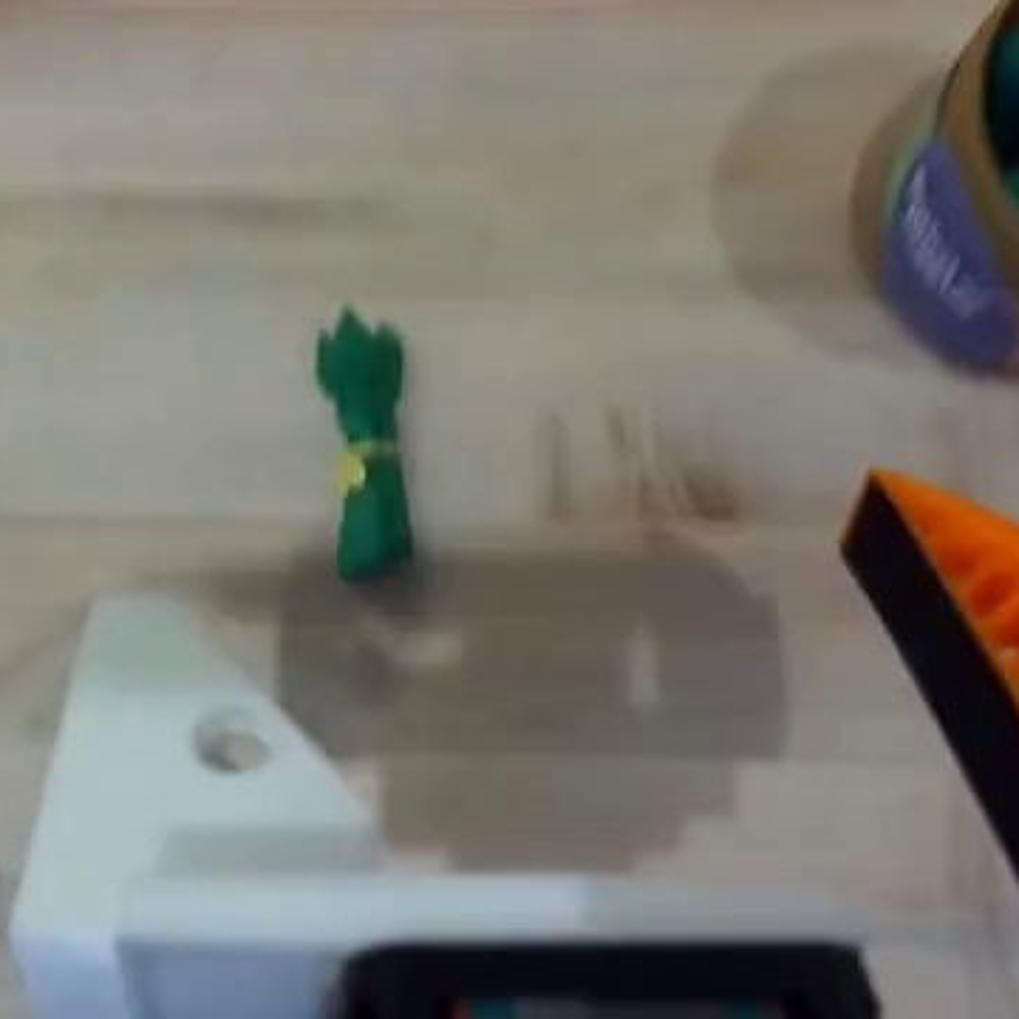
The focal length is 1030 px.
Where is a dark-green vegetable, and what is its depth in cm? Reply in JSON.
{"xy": [369, 448], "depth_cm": 40.5}
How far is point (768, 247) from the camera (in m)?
0.433
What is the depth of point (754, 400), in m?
0.417
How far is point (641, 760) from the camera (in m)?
0.386
